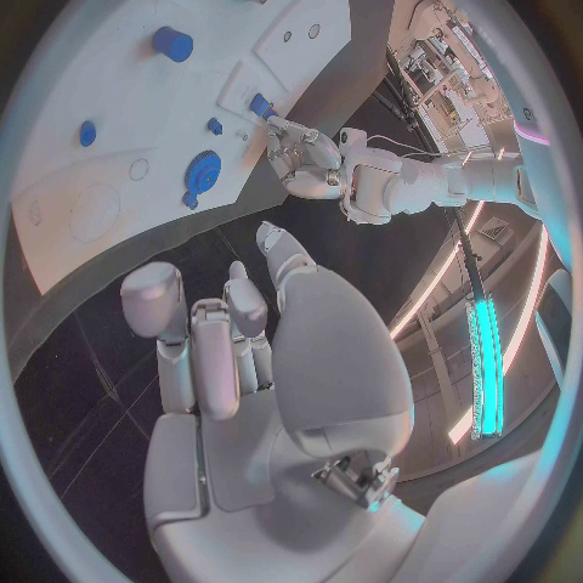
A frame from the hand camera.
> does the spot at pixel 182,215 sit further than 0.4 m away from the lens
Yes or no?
No
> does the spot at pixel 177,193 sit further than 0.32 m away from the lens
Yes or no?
No
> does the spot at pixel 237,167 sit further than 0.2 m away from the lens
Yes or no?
Yes
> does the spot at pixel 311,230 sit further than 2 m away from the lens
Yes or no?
No
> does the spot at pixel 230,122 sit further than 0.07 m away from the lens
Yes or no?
Yes
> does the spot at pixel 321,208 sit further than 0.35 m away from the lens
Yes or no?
Yes
